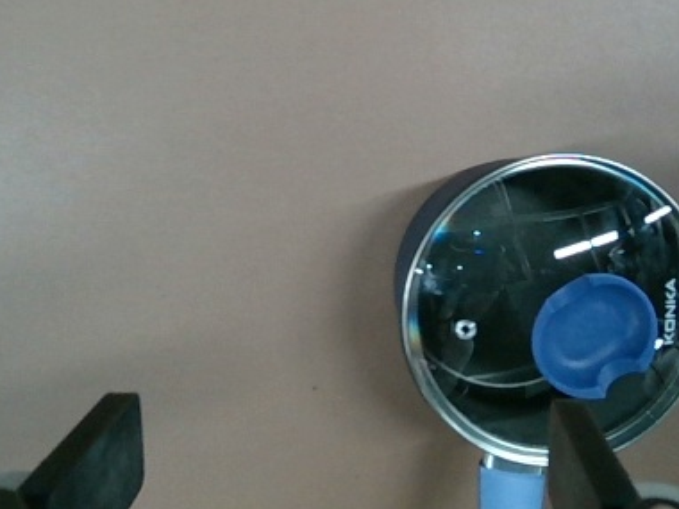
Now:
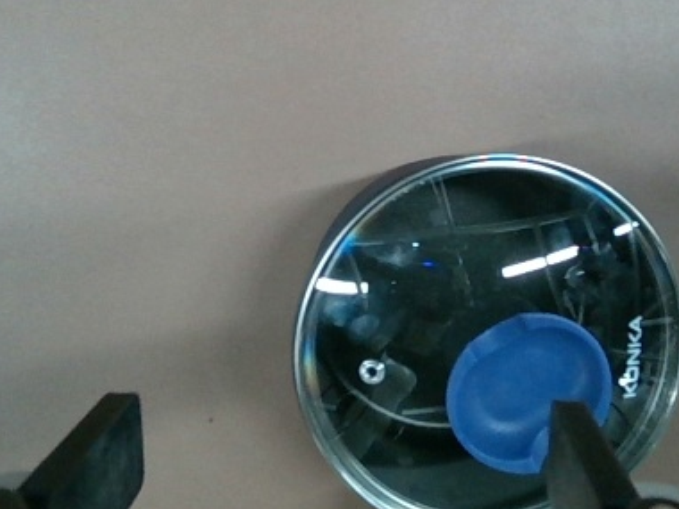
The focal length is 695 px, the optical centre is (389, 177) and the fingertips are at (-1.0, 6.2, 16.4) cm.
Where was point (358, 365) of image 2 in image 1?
[454, 325]
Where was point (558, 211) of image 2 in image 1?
[598, 202]
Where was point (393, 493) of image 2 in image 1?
[484, 432]
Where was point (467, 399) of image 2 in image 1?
[547, 342]
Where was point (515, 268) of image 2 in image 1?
[564, 251]
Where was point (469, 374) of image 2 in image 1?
[548, 322]
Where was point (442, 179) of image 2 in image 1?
[508, 177]
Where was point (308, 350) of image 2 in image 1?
[412, 317]
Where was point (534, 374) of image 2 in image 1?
[596, 322]
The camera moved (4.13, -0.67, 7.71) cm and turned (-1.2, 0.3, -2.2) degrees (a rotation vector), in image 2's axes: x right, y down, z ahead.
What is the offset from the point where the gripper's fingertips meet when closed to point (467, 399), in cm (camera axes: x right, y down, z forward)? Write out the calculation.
In image 1: (547, 342)
Lens distortion: small
Corrected for the turn = (547, 342) rotated by (1.2, -0.3, 2.2) degrees = (536, 332)
Disparity in x = 536 - 467 = 69 px
Pixels from centre = 536 - 389 = 147 px
Depth = (focal length · move right - pixels from centre · move ahead) / disparity = (695 · 4.13 - 147 · 7.71) / 69 = (2870.35 - 1133.37) / 69 = 1736.98 / 69 = 25.2 cm
Right of the camera = (x - centre x) · depth / focal length = (467 - 389) · 25.2 / 695 = 2.8 cm
Down from the camera = (y - centre y) · depth / focal length = (399 - 177) · 25.2 / 695 = 8.0 cm
From the fingertips = (right, down, depth) - fingertips = (2.8, 8.0, 25.2) - (-1.0, 6.2, 16.4) = (3.8, 1.8, 8.8) cm
Between the fingers? no
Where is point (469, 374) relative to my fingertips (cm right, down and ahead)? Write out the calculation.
In image 1: (548, 322)
Lens distortion: small
Corrected for the turn = (548, 322) rotated by (1.2, -0.3, 2.2) degrees = (538, 313)
Disparity in x = 538 - 469 = 69 px
Pixels from centre = 538 - 389 = 149 px
Depth = (focal length · move right - pixels from centre · move ahead) / disparity = (695 · 4.13 - 149 · 7.71) / 69 = (2870.35 - 1148.79) / 69 = 1721.56 / 69 = 25.0 cm
Right of the camera = (x - centre x) · depth / focal length = (469 - 389) · 25.0 / 695 = 2.9 cm
Down from the camera = (y - centre y) · depth / focal length = (374 - 177) · 25.0 / 695 = 7.1 cm
From the fingertips = (right, down, depth) - fingertips = (2.9, 7.1, 25.0) - (-1.0, 6.2, 16.4) = (3.9, 0.9, 8.6) cm
Between the fingers? no
